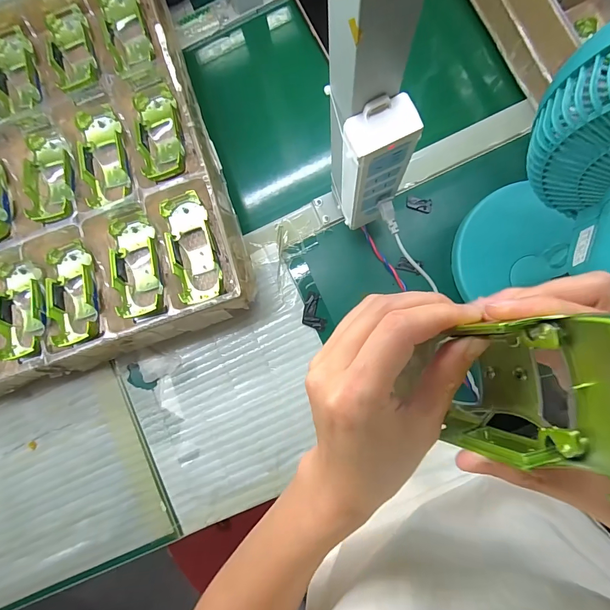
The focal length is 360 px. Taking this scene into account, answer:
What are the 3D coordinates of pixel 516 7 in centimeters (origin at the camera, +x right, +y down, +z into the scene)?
(25.6, -36.0, 43.6)

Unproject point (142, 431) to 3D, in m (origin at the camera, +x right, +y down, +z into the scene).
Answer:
(-0.226, 0.177, 0.501)

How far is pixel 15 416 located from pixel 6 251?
0.780ft

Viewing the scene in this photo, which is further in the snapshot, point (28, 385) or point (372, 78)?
point (372, 78)

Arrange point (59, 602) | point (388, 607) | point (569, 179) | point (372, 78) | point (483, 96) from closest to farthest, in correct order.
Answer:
point (388, 607) < point (569, 179) < point (483, 96) < point (372, 78) < point (59, 602)

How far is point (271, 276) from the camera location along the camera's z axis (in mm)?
499

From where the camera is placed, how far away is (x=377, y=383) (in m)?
0.144

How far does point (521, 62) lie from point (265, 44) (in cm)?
43.1

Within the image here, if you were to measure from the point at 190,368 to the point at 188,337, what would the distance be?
4.4cm

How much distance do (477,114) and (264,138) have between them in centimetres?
40.6

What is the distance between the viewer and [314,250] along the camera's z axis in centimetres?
49.5

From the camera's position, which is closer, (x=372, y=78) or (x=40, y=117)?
(x=40, y=117)

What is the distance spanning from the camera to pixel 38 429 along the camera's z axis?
0.515 m

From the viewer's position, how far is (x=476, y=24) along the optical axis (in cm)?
51.2

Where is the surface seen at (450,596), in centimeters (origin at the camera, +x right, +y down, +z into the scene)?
(8.2, 16.4, 20.2)

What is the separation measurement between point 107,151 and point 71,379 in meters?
0.321

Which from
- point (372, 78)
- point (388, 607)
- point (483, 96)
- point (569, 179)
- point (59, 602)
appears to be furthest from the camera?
point (59, 602)

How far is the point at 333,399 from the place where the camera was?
0.488ft

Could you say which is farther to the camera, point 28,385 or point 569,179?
point 28,385

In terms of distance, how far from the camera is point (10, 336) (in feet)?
1.451

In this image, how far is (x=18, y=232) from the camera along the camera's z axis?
17.74 inches

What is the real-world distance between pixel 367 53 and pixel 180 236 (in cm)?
59.4

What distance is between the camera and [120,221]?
0.453 m
